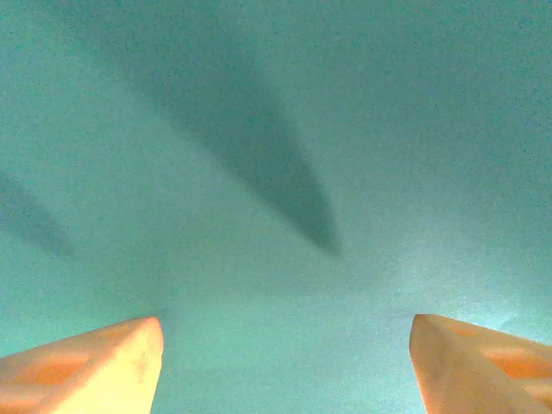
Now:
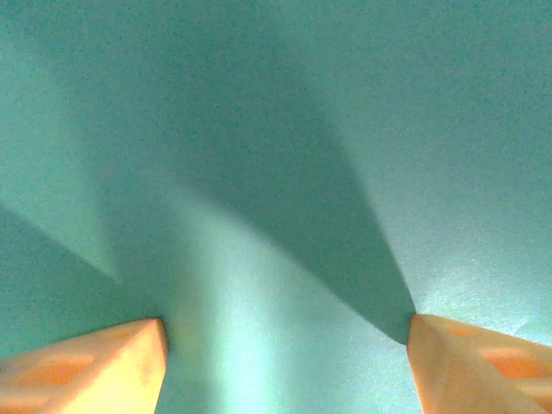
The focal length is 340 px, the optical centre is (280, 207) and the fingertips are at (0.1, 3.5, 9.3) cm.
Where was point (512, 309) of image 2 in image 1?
[496, 306]
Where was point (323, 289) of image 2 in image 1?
[324, 286]
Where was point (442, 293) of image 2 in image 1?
[431, 292]
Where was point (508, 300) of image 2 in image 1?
[491, 299]
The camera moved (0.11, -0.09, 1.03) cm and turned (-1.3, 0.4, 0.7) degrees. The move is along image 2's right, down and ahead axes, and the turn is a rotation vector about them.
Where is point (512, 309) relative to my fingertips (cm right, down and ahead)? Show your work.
Match in image 1: (496, 306)
Lens distortion: small
Without the rotation = (496, 306) rotated by (1.3, -0.4, -0.7) degrees = (492, 295)
Shift in x = 492 - 512 = -20 px
Pixels from centre = 492 - 280 = 212 px
Depth = (focal length * move right - pixels from centre * move ahead) / shift = (340 * 0.11 - 212 * 1.03) / (-20) = (37.4 - 218.36) / (-20) = -180.96 / (-20) = 9.0 cm
Right of the camera: about 6.3 cm
Down from the camera: about 2.8 cm
From the fingertips = (right, down, depth) - fingertips = (6.3, 2.8, 9.0) - (0.1, 3.5, 9.3) = (6.2, -0.7, -0.3) cm
Is that point where the fingertips would close? no
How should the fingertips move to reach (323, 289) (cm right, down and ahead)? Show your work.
Match in image 1: (324, 286)
Lens distortion: small
Without the rotation = (324, 286) rotated by (1.3, -0.4, -0.7) degrees = (322, 277)
Shift in y = 277 - 289 = -12 px
Pixels from centre = 277 - 207 = 70 px
Depth = (focal length * move down - pixels from centre * move ahead) / shift = (340 * (-0.09) - 70 * 1.03) / (-12) = (-30.6 - 72.1) / (-12) = -102.7 / (-12) = 8.6 cm
Right of the camera = (x - centre x) * depth / focal length = (323 - 280) * 8.6 / 340 = 1.1 cm
Down from the camera = (y - centre y) * depth / focal length = (289 - 207) * 8.6 / 340 = 2.1 cm
From the fingertips = (right, down, depth) - fingertips = (1.1, 2.1, 8.6) - (0.1, 3.5, 9.3) = (1.0, -1.4, -0.7) cm
Is that point where the fingertips would close? maybe
